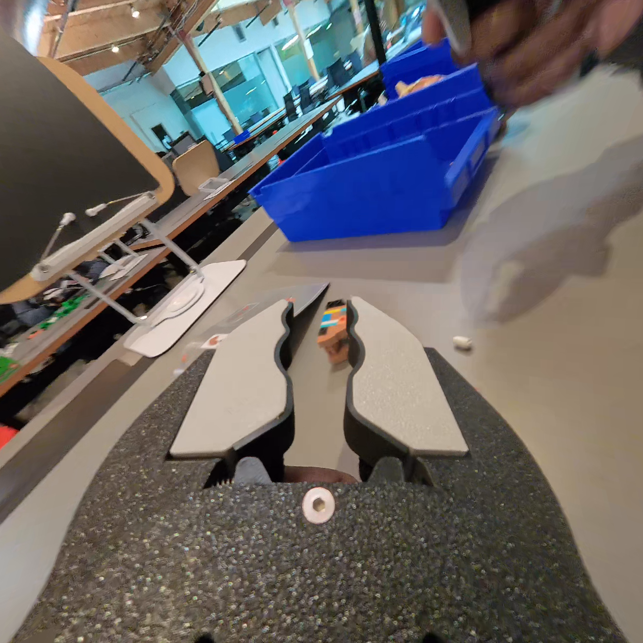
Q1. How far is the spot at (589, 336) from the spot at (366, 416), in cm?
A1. Around 18.5 cm.

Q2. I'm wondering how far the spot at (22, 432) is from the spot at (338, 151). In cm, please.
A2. Around 70.7 cm, point to point.

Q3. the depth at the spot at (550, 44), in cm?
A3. Its depth is about 17.1 cm.

